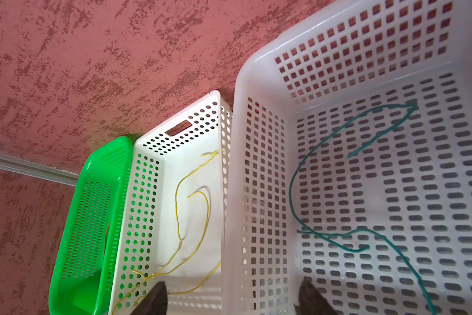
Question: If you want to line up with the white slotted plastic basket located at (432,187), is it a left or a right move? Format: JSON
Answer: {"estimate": "right"}

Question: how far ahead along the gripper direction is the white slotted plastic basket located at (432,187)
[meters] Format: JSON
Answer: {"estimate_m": 0.122}

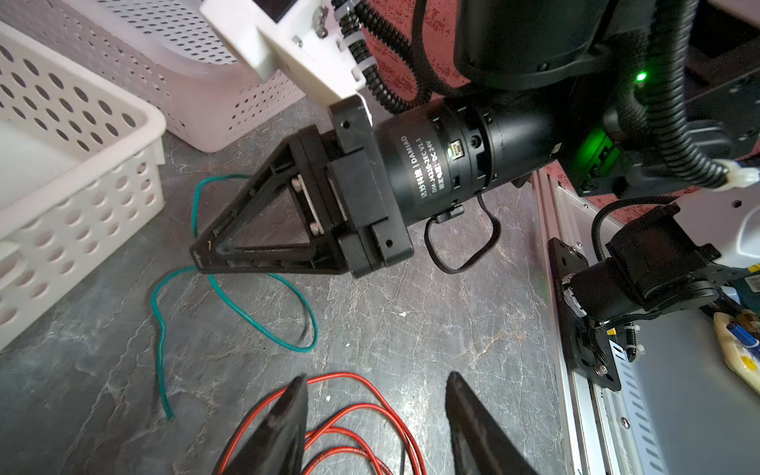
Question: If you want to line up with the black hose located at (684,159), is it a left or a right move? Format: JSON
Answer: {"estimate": "right"}

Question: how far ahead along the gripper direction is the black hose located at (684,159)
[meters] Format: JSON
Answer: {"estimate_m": 0.040}

